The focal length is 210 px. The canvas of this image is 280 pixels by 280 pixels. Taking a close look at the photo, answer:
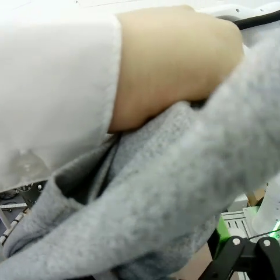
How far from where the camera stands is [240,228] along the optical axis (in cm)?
68.6

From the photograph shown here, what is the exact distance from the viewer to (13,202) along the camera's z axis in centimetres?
193.5

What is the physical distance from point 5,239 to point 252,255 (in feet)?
6.61

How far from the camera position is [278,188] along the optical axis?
55.9 centimetres

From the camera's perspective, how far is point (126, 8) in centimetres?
138.9

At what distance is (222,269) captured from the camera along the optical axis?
0.236 feet

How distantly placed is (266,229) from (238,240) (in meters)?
0.70

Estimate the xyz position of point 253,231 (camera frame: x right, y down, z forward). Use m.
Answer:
(0.423, 0.333, 0.646)

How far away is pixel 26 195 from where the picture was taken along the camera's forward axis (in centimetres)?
42.7

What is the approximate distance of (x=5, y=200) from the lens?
1.98m

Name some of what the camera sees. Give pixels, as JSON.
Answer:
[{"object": "grey fabric", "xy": [172, 193]}]

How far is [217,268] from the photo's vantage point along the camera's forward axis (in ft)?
0.24

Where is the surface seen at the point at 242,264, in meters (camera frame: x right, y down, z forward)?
(0.053, 0.062, 0.084)
